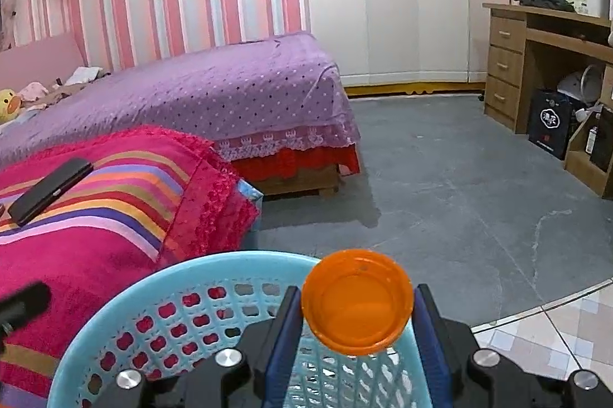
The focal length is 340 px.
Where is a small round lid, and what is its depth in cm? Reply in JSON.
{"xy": [355, 294], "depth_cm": 12.7}
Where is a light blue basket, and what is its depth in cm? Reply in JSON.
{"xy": [151, 327], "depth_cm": 22.9}
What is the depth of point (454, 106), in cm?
222.6
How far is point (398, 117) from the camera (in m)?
2.048
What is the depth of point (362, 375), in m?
0.258
